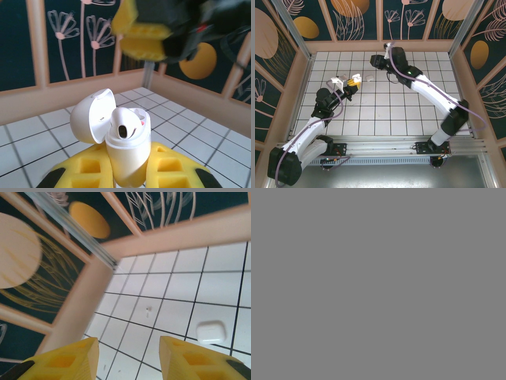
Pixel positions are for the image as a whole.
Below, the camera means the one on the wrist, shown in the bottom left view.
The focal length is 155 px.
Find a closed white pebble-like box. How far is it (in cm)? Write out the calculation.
Position in the image: (211, 332)
Edges: (210, 320), (211, 344)
Span in the image = sqrt((211 - 210)^2 + (344 - 320)^2) = 24 px
True span ≈ 5.7 cm
Distance from the camera = focal length * true span / span in the image = 155 * 5.7 / 24 = 36.8 cm
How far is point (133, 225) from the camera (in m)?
0.56
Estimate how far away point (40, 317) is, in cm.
59.9
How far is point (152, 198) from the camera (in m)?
0.43
